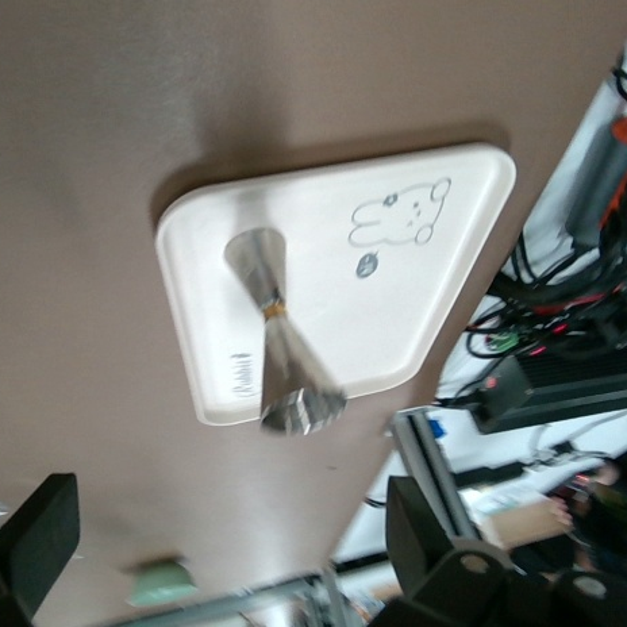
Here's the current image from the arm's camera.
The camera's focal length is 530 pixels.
Give me the range from the camera to the shiny metal cone-shaped cup at pixel (x=302, y=397). [millimeters]
About 260 mm
Does the shiny metal cone-shaped cup at pixel (x=302, y=397) lie left or right of the jaws?
Right
